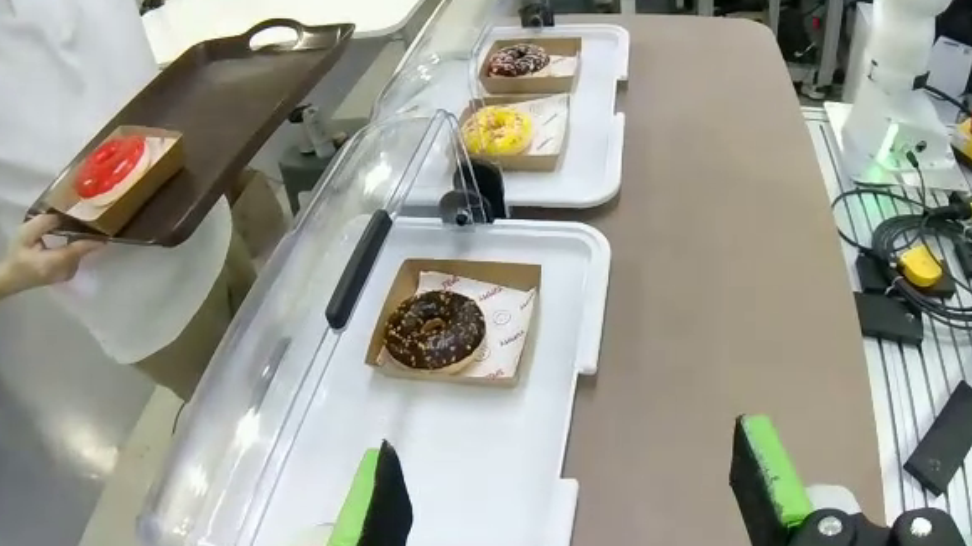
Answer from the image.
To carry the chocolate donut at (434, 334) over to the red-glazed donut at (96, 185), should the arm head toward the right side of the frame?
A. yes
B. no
B
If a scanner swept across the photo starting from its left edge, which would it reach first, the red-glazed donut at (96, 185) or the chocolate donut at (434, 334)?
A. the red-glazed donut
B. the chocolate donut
A
